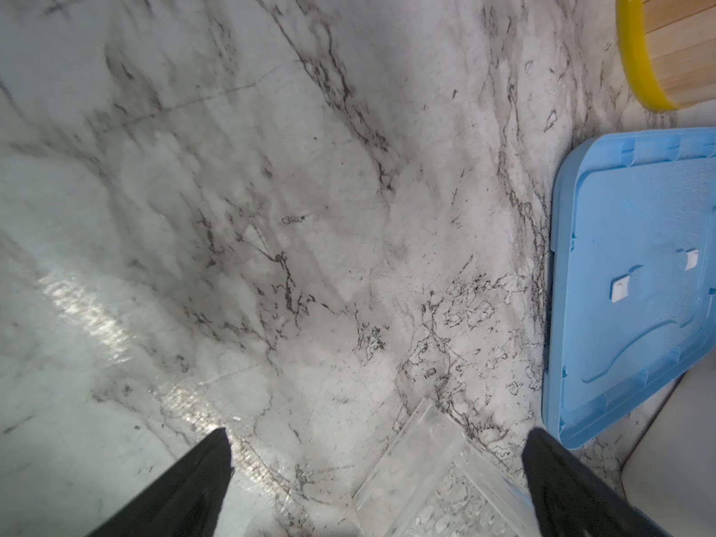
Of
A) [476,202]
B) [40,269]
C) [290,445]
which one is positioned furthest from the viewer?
[476,202]

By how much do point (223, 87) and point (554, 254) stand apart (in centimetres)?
23.5

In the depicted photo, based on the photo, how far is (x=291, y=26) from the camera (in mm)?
131

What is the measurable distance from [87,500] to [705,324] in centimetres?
60.3

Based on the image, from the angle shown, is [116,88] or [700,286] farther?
[700,286]

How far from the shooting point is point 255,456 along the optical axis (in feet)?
0.510

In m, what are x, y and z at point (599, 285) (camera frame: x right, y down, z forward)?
(0.209, 0.014, 0.245)

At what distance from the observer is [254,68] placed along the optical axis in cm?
12.8

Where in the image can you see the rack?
[436, 464]

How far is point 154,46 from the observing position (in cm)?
11.6

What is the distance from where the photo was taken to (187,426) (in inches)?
5.52

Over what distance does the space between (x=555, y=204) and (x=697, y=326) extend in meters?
0.336

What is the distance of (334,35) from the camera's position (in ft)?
0.453

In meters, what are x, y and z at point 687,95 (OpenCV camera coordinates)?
(0.252, -0.124, 0.215)

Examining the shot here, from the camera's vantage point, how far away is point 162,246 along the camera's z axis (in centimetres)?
12.6

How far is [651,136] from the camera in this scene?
22.4 centimetres

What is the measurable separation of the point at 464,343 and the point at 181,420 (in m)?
0.166

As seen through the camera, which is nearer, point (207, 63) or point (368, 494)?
point (207, 63)
